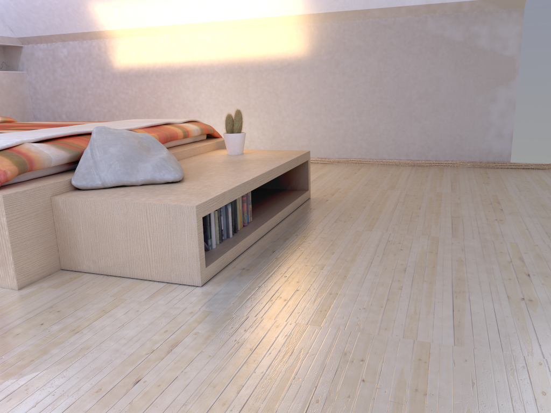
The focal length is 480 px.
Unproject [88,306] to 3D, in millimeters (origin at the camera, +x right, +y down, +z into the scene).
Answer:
(-628, 337, 1604)

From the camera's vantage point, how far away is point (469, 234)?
2.26 m

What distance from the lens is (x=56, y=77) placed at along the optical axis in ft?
17.2

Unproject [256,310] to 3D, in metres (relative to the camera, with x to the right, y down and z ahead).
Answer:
(-0.06, 0.34, 1.54)

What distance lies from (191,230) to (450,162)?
300 cm

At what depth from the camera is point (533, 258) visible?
1922 mm

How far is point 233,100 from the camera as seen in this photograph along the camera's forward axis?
4.61 m

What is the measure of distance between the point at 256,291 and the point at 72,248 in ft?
2.56

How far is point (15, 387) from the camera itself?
1.17 m

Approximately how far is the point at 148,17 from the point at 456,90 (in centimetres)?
290

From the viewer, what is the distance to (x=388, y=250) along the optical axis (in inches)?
81.5

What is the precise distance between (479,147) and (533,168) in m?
0.44

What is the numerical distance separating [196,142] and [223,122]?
5.20 feet

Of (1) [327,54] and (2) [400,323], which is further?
(1) [327,54]

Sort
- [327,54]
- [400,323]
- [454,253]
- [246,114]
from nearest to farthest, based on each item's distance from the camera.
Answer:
[400,323]
[454,253]
[327,54]
[246,114]

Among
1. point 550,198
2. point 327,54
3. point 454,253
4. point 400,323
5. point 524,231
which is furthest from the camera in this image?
point 327,54

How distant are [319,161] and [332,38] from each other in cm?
109

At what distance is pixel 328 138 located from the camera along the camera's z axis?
4390mm

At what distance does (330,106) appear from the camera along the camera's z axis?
170 inches

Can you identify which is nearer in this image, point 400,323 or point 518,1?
point 400,323

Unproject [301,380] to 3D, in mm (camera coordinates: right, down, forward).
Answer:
(62, 425, 1166)

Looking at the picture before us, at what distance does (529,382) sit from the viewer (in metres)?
1.14

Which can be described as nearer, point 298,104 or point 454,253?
point 454,253
